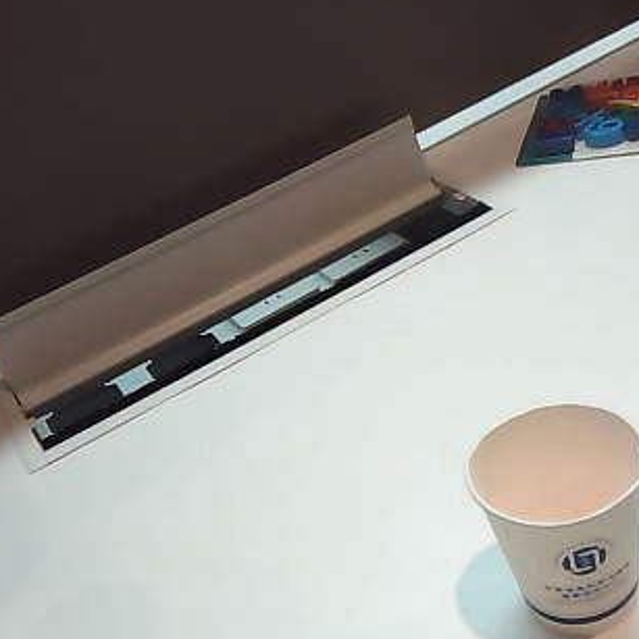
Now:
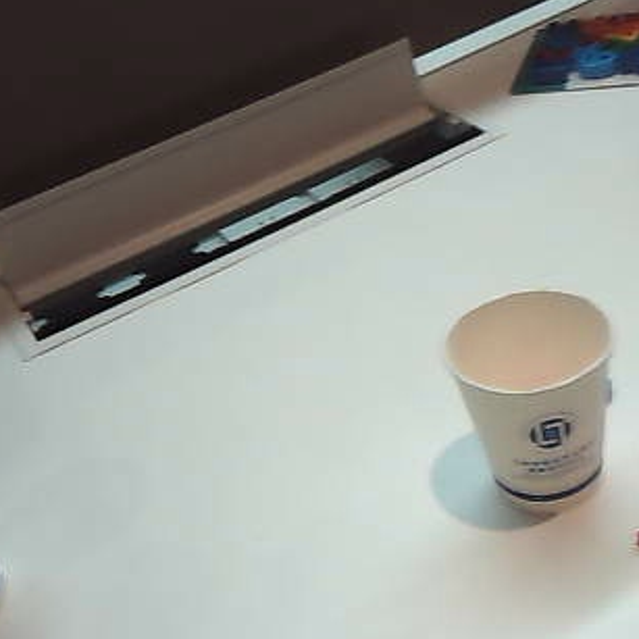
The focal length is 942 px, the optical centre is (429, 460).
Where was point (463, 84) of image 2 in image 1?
[467, 157]
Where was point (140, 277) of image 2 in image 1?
[152, 371]
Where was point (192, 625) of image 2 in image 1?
out of view
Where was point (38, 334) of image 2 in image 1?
[44, 442]
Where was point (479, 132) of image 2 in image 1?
[487, 208]
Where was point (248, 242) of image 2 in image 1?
[256, 335]
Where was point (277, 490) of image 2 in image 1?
[296, 613]
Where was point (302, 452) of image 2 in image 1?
[320, 569]
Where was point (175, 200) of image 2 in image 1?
[180, 293]
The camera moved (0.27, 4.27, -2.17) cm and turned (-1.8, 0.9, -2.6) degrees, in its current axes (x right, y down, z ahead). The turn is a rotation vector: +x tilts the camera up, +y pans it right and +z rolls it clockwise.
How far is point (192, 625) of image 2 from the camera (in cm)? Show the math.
Match in image 1: out of view, so can't triangulate
Depth ≈ 44.0 cm
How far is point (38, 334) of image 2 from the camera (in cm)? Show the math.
Match in image 1: (44, 442)
Lens distortion: small
Without the rotation = (44, 442) rotated by (1.8, -0.9, 2.6) degrees = (28, 394)
Disparity in y = 394 - 334 = 60 px
Pixels from centre = 394 - 460 = -66 px
Depth = (focal length · move down - pixels from centre · move ahead) / disparity = (942 · 4.27 - (-66) · (-2.17)) / 60 = (4022.34 - 143.22) / 60 = 3879.12 / 60 = 64.7 cm
